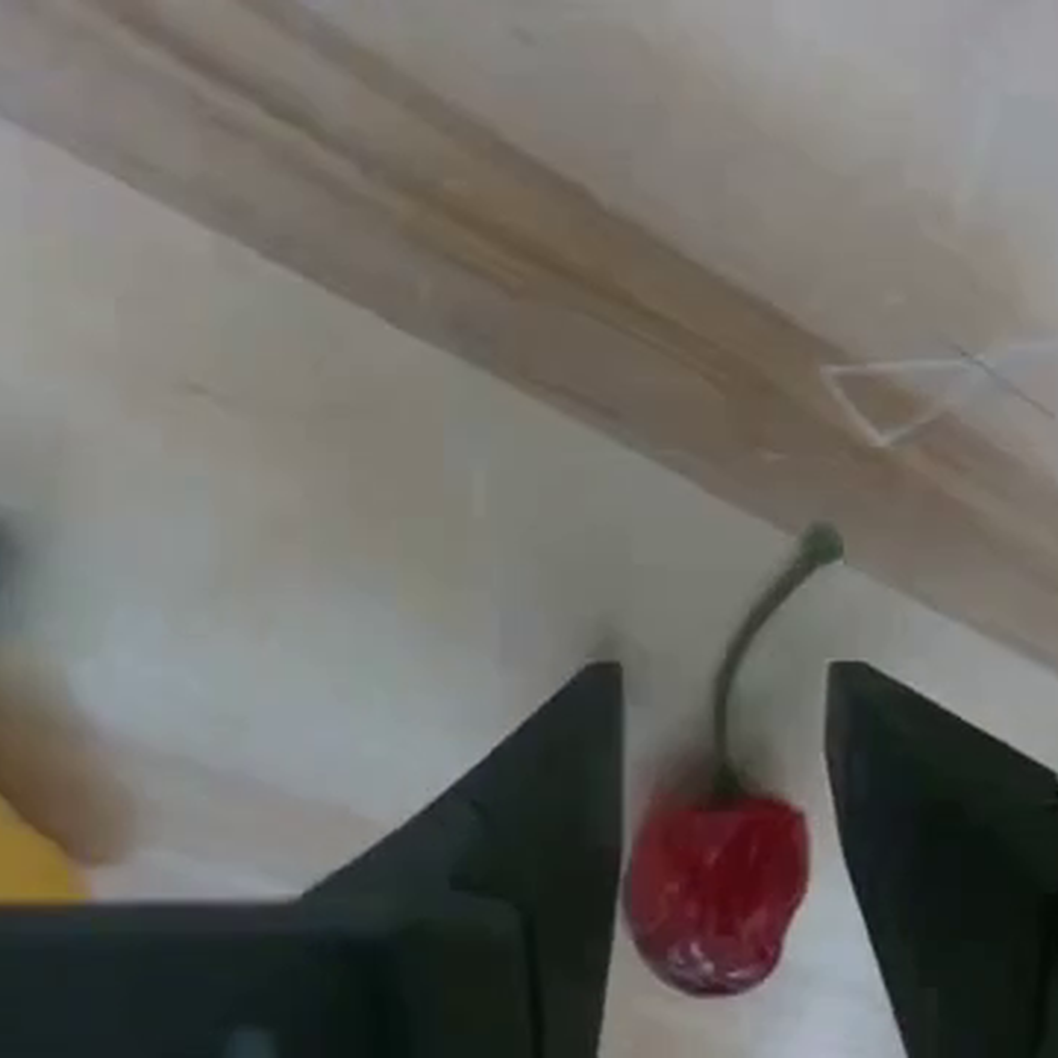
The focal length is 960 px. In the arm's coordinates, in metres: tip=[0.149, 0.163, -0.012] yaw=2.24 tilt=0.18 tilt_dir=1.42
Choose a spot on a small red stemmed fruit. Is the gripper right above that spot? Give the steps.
Small red stemmed fruit: pixel (718, 877)
Where the gripper would land: (720, 680)
Error right in the image ≈ -0.002 m
Error up in the image ≈ -0.017 m
Image right, in the arm's axes = (cos(yaw), sin(yaw)) = (cos(2.24), sin(2.24)) = (-0.620, 0.784)
Image up, in the arm's axes = (-sin(yaw), cos(yaw)) = (-0.784, -0.620)
Move = error right × image right + error up × image up = -0.002 × (-0.620, 0.784) + (-0.017) × (-0.784, -0.620) = (0.015, 0.009) m
Target = tip + move = (0.149, 0.163) + (0.015, 0.009) = (0.164, 0.172) m
Distance to move = √(0.015² + 0.009²) = 0.017 m
Lined up (within 0.02 m)? 0.017 < 0.02, so yes
